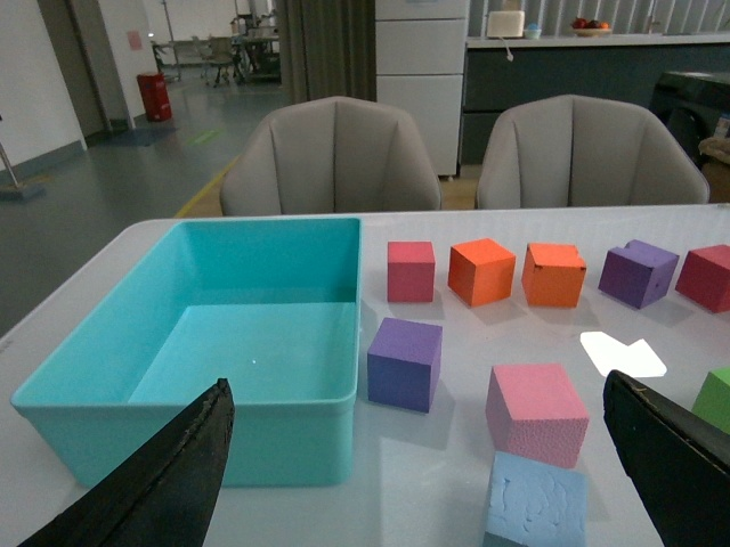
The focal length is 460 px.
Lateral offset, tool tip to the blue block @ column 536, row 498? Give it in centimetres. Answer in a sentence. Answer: Seen from the wrist camera, the blue block @ column 536, row 498 is offset from the fingertips by 9.7 cm to the right.
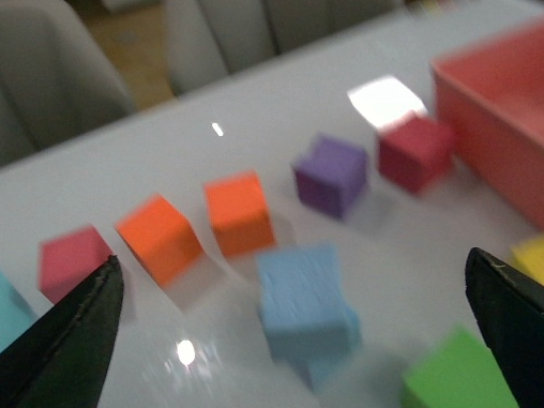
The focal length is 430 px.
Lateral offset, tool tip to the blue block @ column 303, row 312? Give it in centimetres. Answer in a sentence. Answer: Seen from the wrist camera, the blue block @ column 303, row 312 is offset from the fingertips by 3.2 cm to the right.
